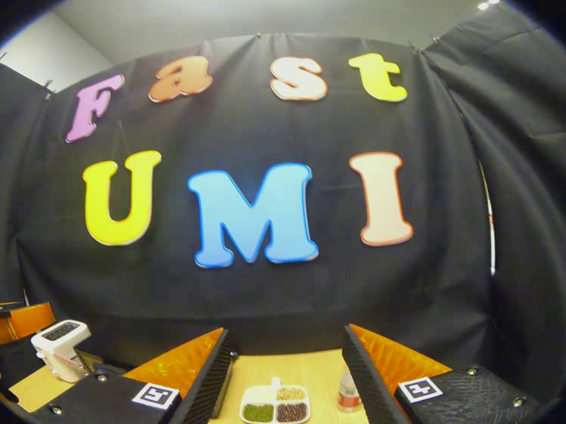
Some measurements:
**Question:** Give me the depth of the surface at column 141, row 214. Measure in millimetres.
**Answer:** About 715 mm.

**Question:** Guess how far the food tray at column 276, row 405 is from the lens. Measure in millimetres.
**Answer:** About 386 mm.

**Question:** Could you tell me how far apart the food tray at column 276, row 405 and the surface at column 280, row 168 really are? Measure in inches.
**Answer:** About 29.3 in.

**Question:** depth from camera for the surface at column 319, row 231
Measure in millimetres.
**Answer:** About 724 mm.

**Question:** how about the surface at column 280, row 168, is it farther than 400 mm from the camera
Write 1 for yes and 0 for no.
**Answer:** 1

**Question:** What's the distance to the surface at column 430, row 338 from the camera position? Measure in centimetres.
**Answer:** About 64.7 cm.

